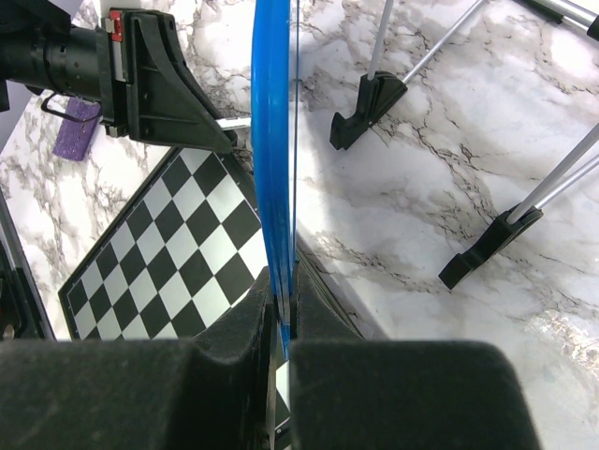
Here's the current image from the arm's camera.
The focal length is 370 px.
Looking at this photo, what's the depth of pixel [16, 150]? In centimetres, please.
66.4 centimetres
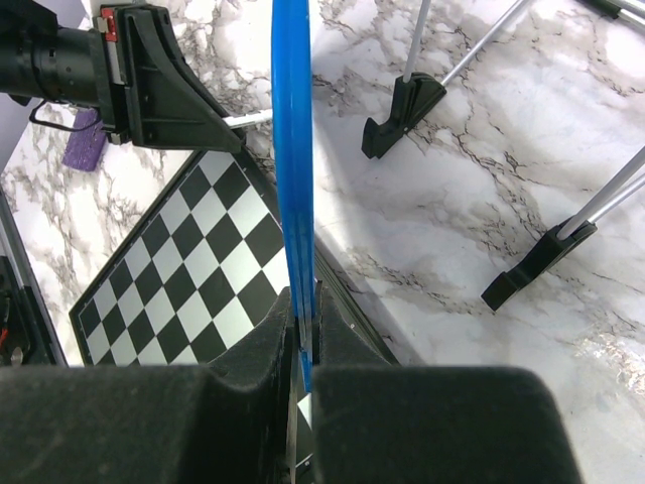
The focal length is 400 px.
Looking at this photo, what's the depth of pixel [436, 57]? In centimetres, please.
30.8 centimetres
